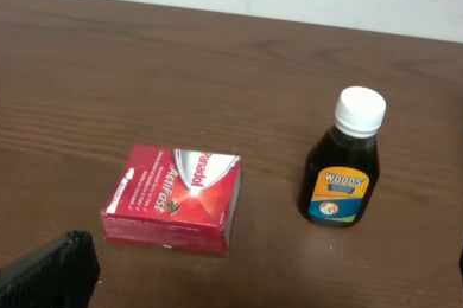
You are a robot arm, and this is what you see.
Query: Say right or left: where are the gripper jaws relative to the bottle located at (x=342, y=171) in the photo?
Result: Left.
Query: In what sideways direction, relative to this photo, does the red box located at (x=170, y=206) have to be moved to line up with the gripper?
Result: Right.
